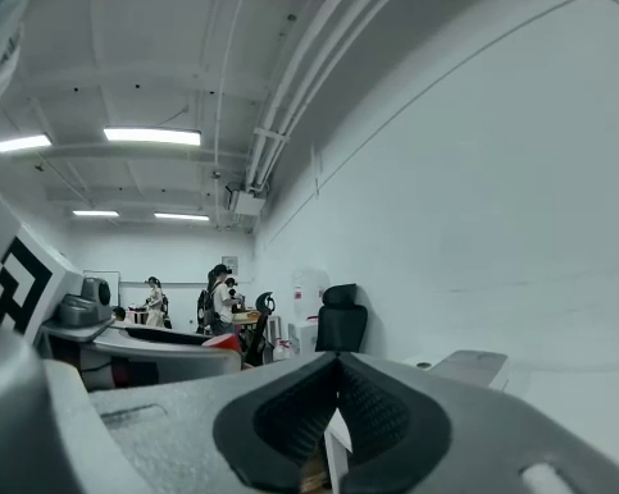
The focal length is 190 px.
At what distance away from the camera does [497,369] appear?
322 mm

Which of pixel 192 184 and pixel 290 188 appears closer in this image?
pixel 290 188

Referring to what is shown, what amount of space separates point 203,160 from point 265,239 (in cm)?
195.6

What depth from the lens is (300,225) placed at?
2.326 m

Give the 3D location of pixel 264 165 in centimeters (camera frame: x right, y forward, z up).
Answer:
(-60.7, 247.4, 107.0)

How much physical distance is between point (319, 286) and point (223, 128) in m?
2.876

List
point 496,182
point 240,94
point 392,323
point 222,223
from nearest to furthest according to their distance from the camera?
point 496,182, point 392,323, point 240,94, point 222,223

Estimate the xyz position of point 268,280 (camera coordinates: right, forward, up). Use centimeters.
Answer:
(-81.2, 377.8, -66.1)

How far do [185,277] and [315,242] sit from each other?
469.9cm

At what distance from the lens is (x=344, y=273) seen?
143.6 centimetres

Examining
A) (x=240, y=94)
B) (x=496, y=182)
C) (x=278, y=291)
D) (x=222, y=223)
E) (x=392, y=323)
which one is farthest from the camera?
(x=222, y=223)

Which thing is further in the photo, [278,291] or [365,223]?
[278,291]

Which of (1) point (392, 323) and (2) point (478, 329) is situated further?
(1) point (392, 323)

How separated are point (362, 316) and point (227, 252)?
5.202 meters

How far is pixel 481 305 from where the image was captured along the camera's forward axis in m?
0.545

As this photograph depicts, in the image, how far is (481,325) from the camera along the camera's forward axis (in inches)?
20.91

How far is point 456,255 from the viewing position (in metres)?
0.663

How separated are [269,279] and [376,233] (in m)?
2.927

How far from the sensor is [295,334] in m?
1.515

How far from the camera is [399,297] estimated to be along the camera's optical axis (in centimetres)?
94.0

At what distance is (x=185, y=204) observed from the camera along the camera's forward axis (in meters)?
4.579

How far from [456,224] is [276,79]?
2.415m

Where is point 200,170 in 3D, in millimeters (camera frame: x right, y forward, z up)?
(-2174, 3547, 1496)
